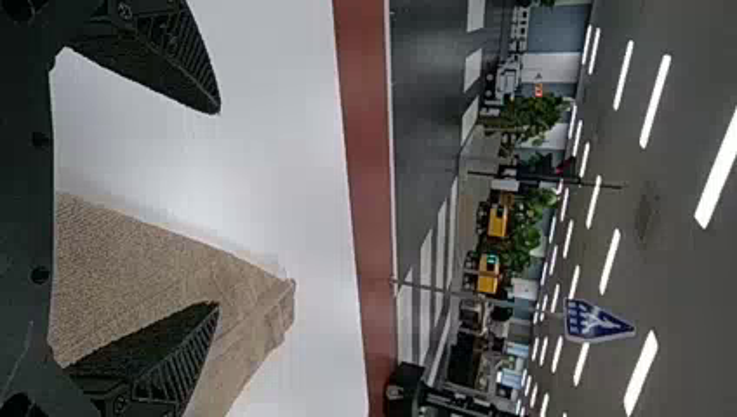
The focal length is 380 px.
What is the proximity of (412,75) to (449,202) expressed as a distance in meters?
2.97

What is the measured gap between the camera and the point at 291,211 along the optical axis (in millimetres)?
433

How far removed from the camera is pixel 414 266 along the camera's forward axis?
179.15 inches

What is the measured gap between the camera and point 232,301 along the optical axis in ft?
1.01

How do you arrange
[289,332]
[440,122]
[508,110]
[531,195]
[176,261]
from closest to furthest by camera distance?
[176,261]
[289,332]
[440,122]
[508,110]
[531,195]

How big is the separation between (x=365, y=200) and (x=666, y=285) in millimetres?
3594

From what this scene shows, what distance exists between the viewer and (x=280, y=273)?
16.89 inches

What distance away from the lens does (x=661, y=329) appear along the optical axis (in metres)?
4.03

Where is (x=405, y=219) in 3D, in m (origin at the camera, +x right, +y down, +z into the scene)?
(0.394, 0.137, 4.001)

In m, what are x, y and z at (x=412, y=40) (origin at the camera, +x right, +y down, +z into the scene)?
(0.409, -1.539, 3.473)

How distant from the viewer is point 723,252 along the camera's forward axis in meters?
3.09

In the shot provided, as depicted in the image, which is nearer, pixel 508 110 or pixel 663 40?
pixel 663 40

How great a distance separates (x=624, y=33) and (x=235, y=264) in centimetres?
963.7

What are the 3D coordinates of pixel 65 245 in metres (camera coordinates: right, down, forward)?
(-0.168, 0.022, 0.206)

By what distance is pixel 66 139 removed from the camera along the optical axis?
0.701ft

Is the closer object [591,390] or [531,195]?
[591,390]

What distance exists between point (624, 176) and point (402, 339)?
15.425 ft

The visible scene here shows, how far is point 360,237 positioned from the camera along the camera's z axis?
288.3 centimetres

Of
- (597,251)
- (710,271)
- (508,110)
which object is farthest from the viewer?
(508,110)

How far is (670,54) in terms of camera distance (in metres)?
4.97

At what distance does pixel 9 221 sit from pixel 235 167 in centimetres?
24.3

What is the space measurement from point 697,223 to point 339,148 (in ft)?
14.46
